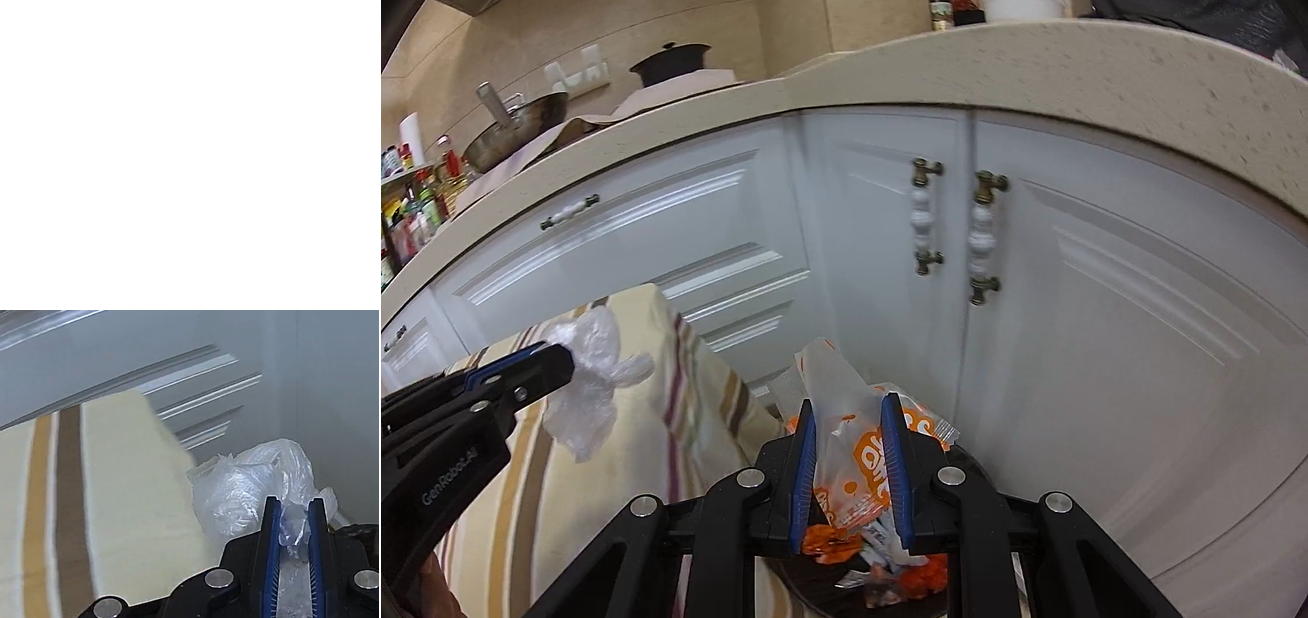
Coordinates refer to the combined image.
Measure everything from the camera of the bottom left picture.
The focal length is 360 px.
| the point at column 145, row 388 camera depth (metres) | 0.614 |
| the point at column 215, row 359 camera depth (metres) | 0.632 |
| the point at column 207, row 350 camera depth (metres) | 0.613 |
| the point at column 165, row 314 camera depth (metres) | 0.540 |
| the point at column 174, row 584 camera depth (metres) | 0.223 |
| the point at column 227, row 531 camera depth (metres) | 0.135 |
